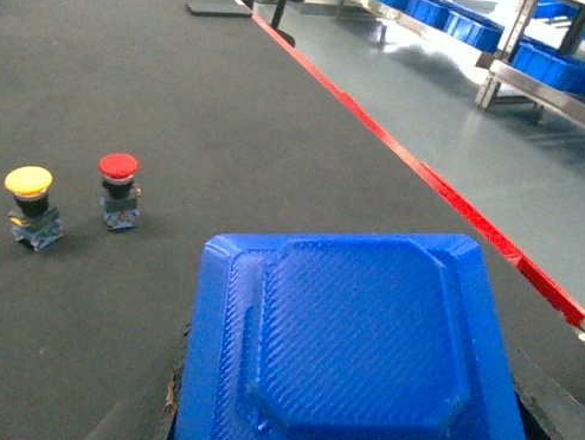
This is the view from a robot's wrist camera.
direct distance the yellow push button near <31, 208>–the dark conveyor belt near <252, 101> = 49.1 centimeters.
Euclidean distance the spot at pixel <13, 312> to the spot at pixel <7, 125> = 35.3 centimeters.
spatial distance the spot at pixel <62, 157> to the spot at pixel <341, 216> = 36.7 centimeters.
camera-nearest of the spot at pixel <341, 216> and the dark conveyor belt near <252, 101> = The spot at pixel <341, 216>.
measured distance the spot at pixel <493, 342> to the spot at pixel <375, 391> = 2.0 centimeters.
